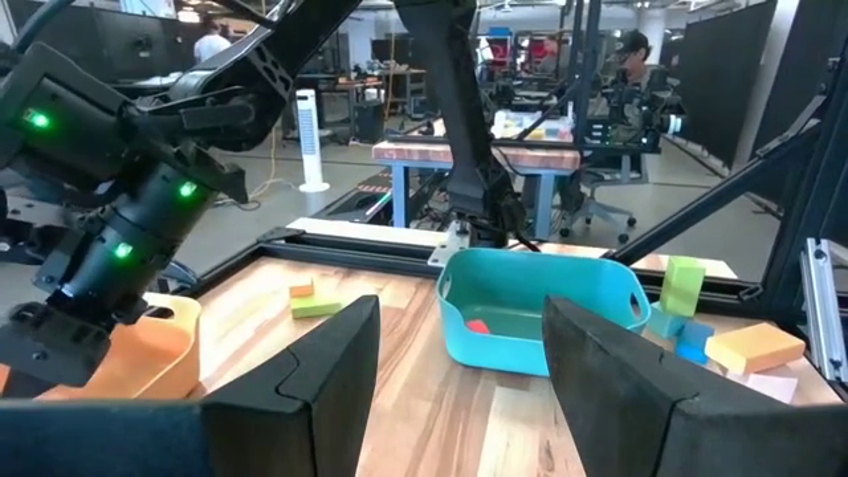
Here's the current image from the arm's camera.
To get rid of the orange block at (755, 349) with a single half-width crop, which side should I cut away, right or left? right
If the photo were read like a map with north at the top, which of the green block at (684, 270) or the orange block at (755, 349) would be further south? the orange block
